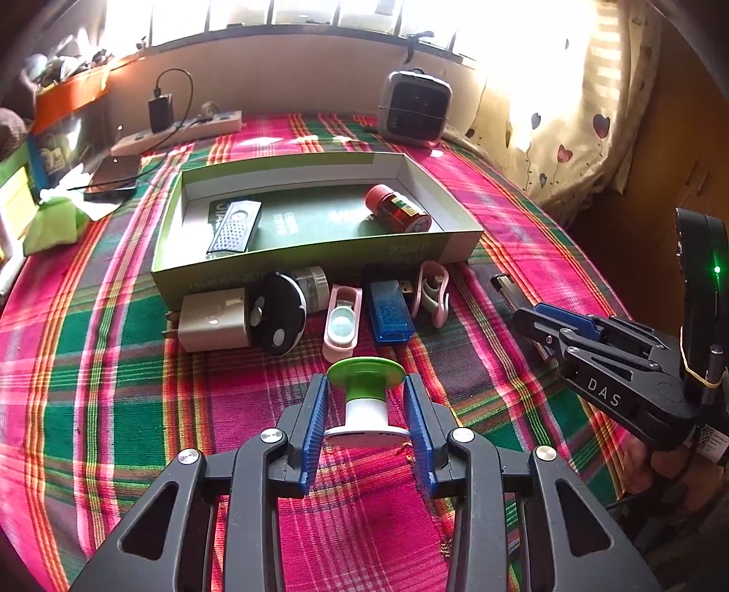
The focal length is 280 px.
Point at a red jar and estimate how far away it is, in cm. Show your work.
Pixel: (397, 210)
Edge pixels: (385, 228), (407, 198)
Span in pixels = sqrt((407 - 385)^2 + (228 - 198)^2) = 37 px
True span ≈ 3.1 cm
Distance from the camera = focal length * true span / span in pixels = 280 * 3.1 / 37 = 23.5 cm
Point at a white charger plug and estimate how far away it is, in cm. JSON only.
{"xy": [212, 321], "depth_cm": 13.5}
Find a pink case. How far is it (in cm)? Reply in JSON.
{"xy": [342, 324], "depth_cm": 14.8}
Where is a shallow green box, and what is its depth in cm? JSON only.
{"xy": [315, 267], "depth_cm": 16.8}
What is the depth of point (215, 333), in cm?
13.5
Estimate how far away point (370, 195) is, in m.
0.23
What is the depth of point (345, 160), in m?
0.27
